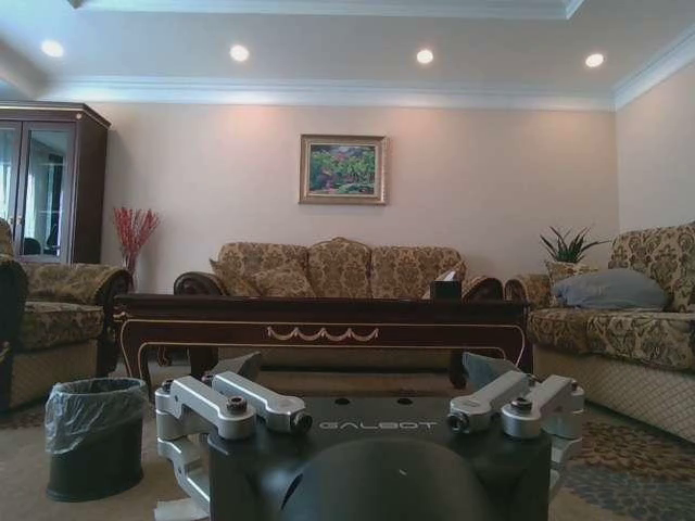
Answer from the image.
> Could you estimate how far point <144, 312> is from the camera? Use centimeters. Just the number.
176.1
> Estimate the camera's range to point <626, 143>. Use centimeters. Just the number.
389.9
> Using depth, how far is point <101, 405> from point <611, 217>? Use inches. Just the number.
171.0
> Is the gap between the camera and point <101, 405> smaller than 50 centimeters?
no
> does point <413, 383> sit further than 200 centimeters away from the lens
yes
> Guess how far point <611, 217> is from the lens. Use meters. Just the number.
3.962
